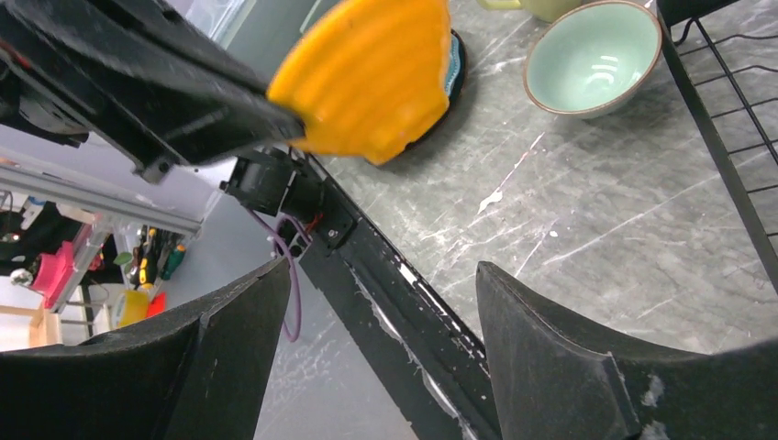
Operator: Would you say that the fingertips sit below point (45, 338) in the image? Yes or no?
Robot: no
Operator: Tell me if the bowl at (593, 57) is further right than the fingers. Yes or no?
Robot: yes
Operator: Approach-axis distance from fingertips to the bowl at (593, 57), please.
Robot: 30.2 centimeters
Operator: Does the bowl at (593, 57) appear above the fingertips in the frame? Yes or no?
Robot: yes
